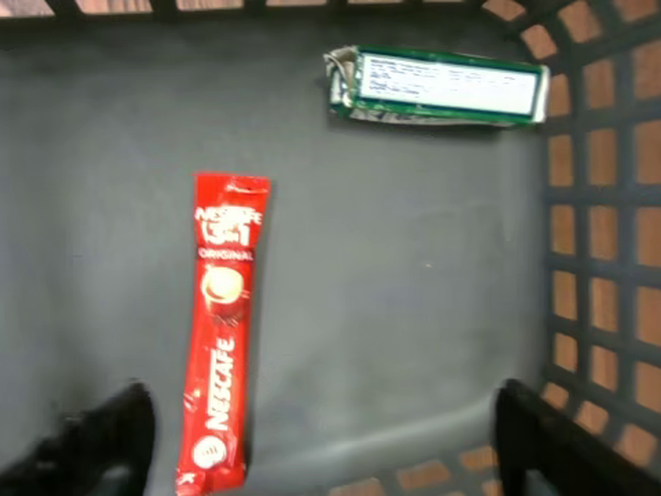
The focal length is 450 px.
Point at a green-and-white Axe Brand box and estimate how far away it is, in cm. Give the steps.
Position in the image: (395, 84)
Endpoints: (330, 79), (545, 100)
Size in the image = √((545 - 330)² + (100 - 79)²) = 216 px
Real size ≈ 10.1 cm
Distance from the camera = focal length · real size / size in the image = 450 · 10.1 / 216 = 21.0 cm
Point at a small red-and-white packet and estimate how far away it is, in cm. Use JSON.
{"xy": [230, 194], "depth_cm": 21.0}
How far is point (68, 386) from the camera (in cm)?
21.2
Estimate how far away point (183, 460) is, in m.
0.209
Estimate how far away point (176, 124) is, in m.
0.209
